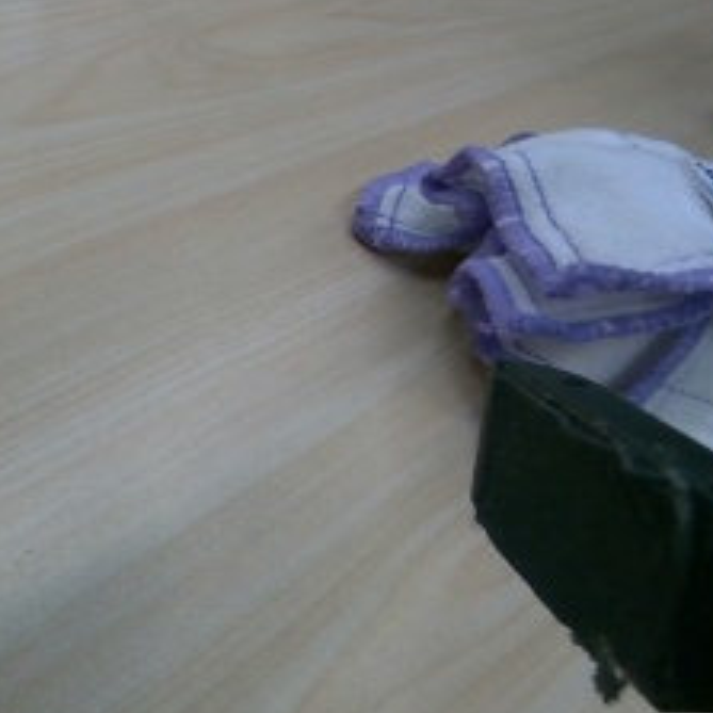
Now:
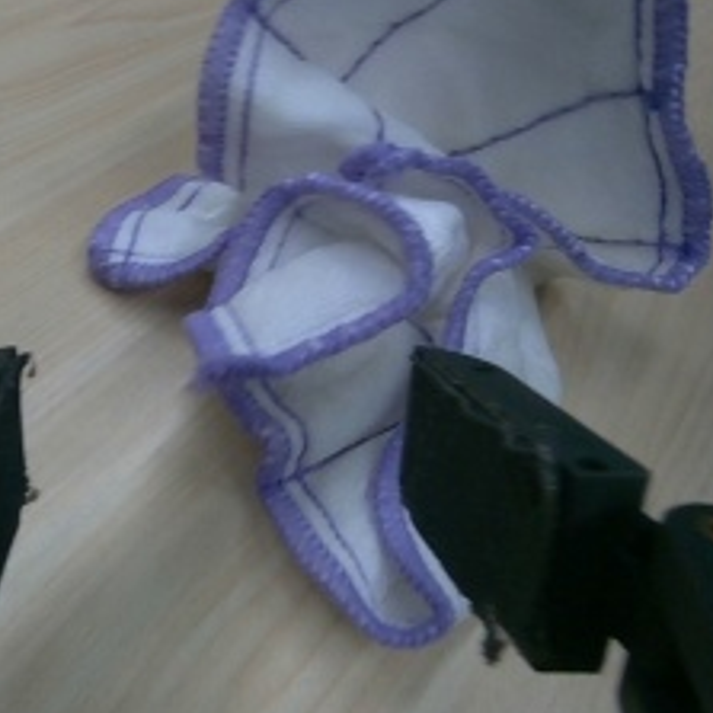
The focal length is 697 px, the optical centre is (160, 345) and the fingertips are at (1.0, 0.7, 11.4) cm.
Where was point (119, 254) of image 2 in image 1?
[385, 219]
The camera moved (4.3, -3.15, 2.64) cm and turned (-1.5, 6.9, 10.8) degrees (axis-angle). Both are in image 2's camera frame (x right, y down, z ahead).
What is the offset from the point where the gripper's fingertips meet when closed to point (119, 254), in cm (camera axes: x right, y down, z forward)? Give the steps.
In image 1: (385, 219)
Lens distortion: small
Corrected for the turn = (385, 219) rotated by (1.5, -6.9, -10.8) degrees = (269, 173)
Disparity in x = 269 − 119 = 150 px
Pixels from centre = 269 − 160 = 109 px
Depth = (focal length × move right − pixels from centre × move ahead) / disparity = (697 × 4.3 − 109 × 2.64) / 150 = (2997.1 − 287.76) / 150 = 2709.34 / 150 = 18.1 cm
Right of the camera = (x − centre x) × depth / focal length = (119 − 160) × 18.1 / 697 = -1.1 cm
Down from the camera = (y − centre y) × depth / focal length = (254 − 345) × 18.1 / 697 = -2.4 cm
From the fingertips = (right, down, depth) − fingertips = (-1.1, -2.4, 18.1) − (1.0, 0.7, 11.4) = (-2.1, -3.1, 6.7) cm
Would the fingertips close on that exact spot? no
